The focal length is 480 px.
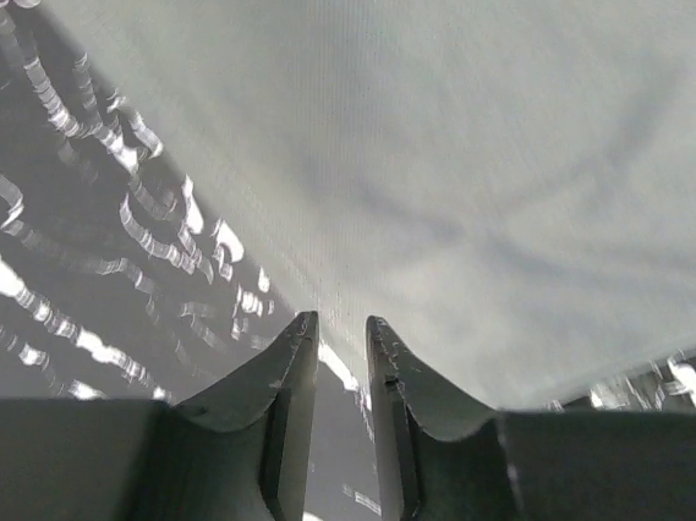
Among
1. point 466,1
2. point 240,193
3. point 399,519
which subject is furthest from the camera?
point 240,193

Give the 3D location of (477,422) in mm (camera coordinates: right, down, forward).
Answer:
(19, 24, 69)

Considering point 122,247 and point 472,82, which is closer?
point 472,82

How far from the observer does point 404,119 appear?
0.167 meters

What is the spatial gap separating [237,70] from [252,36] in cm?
1.3

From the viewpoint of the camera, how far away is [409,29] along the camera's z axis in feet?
0.501

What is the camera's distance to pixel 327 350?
0.224 meters

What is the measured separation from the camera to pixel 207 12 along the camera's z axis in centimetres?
15.8

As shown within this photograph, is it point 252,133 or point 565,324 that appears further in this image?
point 565,324

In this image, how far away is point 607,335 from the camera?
0.654 ft

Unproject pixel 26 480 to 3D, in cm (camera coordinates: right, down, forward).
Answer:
(-2.1, 1.4, 3.1)

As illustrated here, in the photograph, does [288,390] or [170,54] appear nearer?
[288,390]

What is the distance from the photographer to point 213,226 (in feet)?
0.653

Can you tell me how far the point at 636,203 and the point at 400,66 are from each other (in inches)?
3.83

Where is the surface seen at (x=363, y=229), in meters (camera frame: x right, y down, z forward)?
(0.006, -0.012, 0.190)

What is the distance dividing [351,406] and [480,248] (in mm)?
108

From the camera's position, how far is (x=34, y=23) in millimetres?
168

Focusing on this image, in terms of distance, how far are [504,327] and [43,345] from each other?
0.233m

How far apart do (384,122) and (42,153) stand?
0.140 metres

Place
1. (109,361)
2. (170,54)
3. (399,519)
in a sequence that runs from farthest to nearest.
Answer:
1. (109,361)
2. (170,54)
3. (399,519)

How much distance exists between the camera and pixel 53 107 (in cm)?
18.2

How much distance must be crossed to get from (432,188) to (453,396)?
0.108 metres

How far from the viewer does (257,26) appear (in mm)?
158
